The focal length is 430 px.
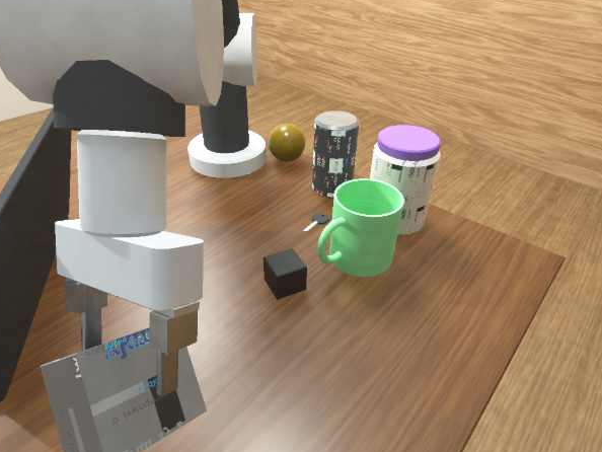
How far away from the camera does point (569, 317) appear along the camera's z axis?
1.71 meters

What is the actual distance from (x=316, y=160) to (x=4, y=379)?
0.47 meters

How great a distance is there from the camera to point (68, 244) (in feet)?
0.98

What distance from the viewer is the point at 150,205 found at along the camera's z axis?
0.904 feet

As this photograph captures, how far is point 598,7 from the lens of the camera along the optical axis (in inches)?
84.53

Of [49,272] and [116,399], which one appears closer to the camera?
[116,399]

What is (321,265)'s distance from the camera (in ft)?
1.84

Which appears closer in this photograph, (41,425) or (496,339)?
(41,425)

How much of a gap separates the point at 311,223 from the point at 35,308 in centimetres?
36.5

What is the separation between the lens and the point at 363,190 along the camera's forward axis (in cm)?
56.2

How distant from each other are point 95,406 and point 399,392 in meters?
0.27

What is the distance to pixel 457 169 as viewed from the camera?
2646mm

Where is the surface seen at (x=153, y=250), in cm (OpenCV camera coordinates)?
(-8.6, 1.4, 24.8)

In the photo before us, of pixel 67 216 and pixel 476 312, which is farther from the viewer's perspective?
pixel 67 216

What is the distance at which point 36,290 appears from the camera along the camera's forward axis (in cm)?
48.0

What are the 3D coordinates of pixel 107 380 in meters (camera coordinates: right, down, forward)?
(-0.126, 0.101, 0.277)

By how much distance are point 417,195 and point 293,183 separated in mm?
228

